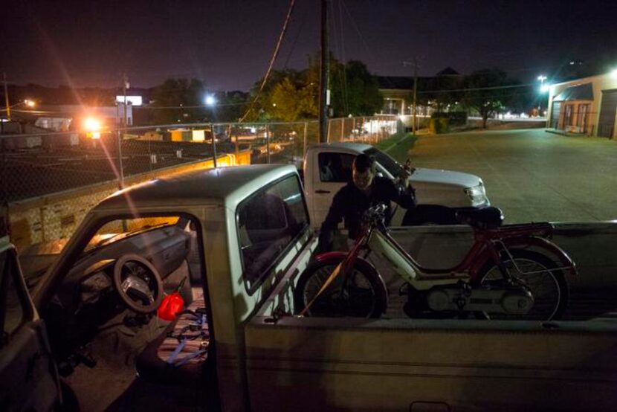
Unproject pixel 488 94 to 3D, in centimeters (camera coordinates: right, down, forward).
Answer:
(2528, -1576, 7031)

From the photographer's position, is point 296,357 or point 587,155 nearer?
point 296,357

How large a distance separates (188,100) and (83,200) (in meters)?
64.4

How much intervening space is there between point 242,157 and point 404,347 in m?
11.2

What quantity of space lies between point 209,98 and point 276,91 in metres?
44.9

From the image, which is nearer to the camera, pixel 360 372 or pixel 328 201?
pixel 360 372

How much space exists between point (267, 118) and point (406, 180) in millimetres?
31099

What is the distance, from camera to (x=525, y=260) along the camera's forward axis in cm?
366

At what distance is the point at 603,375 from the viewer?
6.72 ft

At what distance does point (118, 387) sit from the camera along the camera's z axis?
3.52 m

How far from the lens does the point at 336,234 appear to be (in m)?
4.39

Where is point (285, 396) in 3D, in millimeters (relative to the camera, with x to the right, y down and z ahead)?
(-106, 888, 2334)

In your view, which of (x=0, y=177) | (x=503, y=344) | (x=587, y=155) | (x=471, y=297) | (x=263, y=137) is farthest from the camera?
(x=587, y=155)

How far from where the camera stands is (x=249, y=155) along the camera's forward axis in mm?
13758

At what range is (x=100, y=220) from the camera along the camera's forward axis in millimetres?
2654

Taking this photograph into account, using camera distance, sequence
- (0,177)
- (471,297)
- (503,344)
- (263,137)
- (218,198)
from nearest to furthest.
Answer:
1. (503,344)
2. (218,198)
3. (471,297)
4. (0,177)
5. (263,137)

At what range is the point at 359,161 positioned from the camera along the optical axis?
434 cm

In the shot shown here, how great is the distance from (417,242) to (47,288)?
280 centimetres

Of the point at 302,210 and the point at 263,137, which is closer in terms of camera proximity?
the point at 302,210

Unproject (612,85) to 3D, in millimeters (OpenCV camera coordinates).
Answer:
(19578, -7788, 32188)

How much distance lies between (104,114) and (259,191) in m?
74.7

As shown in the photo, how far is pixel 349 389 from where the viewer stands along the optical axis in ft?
7.38

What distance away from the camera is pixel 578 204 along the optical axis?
11.9 m
